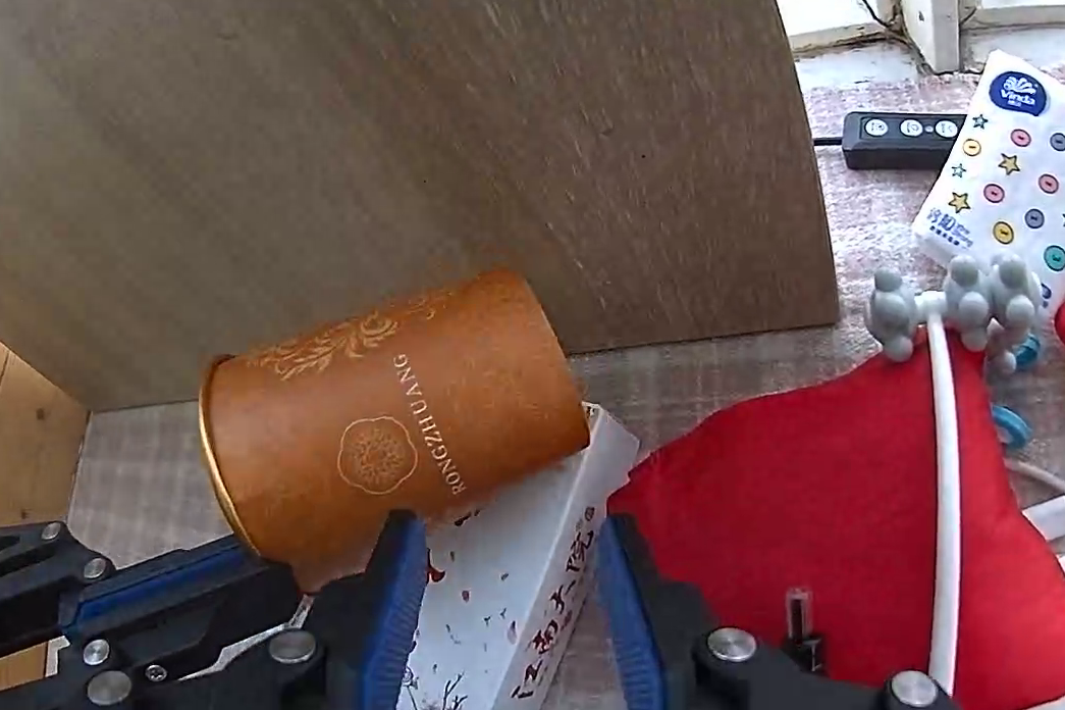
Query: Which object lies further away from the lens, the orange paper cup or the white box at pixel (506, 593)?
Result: white box
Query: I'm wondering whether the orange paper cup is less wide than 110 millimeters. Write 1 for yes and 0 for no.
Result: 1
